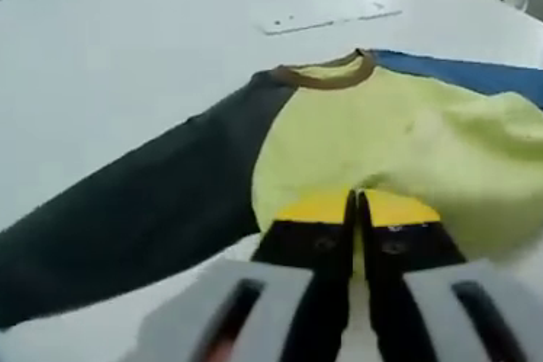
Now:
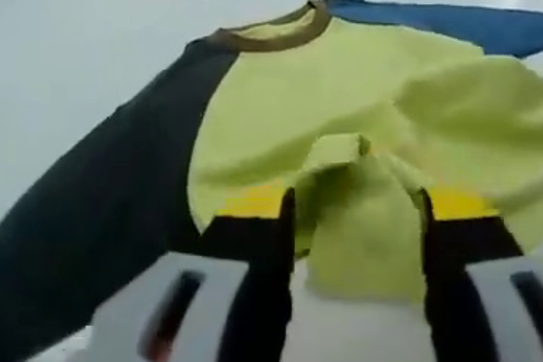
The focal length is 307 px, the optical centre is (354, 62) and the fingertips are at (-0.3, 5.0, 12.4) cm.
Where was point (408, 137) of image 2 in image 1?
[431, 168]
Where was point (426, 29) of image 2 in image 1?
[455, 83]
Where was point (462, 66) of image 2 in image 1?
[483, 115]
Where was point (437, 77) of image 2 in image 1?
[461, 124]
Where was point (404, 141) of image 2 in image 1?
[427, 171]
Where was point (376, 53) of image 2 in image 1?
[412, 99]
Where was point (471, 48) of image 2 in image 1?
[492, 101]
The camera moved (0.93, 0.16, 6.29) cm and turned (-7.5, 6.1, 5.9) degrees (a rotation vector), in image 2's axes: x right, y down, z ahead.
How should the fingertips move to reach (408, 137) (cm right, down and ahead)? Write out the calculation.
In image 1: (431, 168)
Lens distortion: too large to triangulate
Estimated depth ≈ 21.5 cm
Right of the camera ≈ 3.9 cm
Down from the camera ≈ 5.4 cm
Offset = (right, down, depth) - fingertips = (3.9, 5.4, 21.5) - (-0.3, 5.0, 12.4) = (4.2, 0.4, 9.1) cm
Would closing now pinch that exact spot? no
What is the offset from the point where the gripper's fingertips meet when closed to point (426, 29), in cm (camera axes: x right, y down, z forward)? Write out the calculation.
In image 1: (455, 83)
Lens distortion: small
Without the rotation = (455, 83) rotated by (7.5, -6.1, -5.9) degrees = (420, 34)
Shift in x = 420 - 426 = -6 px, too small to triangulate
Estimated depth ≈ 36.1 cm
Right of the camera ≈ 8.7 cm
Down from the camera ≈ -3.9 cm
Offset = (right, down, depth) - fingertips = (8.7, -3.9, 36.1) - (-0.3, 5.0, 12.4) = (9.0, -8.9, 23.7) cm
Would closing now pinch that exact spot? no
